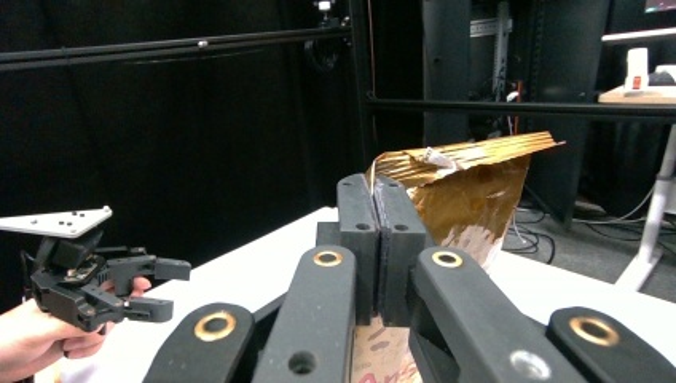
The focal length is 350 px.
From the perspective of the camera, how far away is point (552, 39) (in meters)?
1.502

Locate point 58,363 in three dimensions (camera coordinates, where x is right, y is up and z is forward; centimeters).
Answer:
(-34.3, -21.1, 42.3)

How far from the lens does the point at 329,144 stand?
1.538 metres

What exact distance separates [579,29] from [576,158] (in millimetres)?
491

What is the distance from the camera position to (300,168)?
1.479 m

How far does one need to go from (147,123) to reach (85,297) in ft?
3.004

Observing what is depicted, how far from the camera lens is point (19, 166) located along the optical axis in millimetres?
944

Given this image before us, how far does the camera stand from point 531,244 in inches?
65.16

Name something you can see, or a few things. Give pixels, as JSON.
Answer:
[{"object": "gold foil packet", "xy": [471, 198]}]

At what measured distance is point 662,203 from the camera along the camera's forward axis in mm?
1266

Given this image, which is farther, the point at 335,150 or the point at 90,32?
the point at 335,150

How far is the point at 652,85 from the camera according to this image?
102.6 centimetres

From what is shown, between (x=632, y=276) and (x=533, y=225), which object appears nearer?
(x=632, y=276)

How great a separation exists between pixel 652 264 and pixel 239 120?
169.7 cm

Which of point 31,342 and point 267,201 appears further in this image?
point 267,201

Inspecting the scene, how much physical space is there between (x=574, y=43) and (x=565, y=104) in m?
0.599

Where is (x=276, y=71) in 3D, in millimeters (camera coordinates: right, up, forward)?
(-229, 453, 1305)

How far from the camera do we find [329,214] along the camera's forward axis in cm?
70.9
